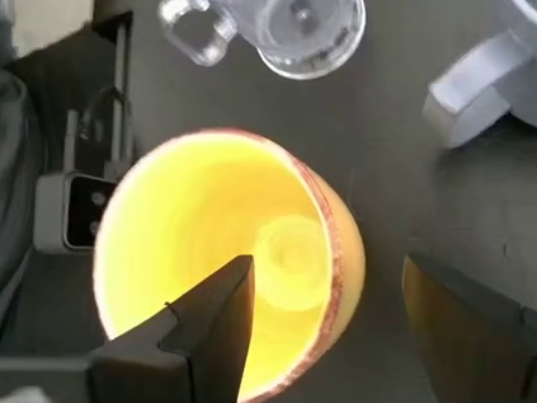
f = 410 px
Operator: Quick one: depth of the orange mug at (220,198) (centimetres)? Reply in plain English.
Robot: It's roughly 17 centimetres from the lens.
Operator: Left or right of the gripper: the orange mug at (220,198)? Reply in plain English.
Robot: Left!
